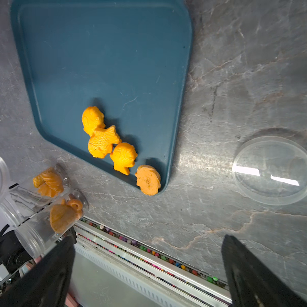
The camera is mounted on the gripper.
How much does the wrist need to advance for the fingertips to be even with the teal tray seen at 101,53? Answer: about 18.8 cm
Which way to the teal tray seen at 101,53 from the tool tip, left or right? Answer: left
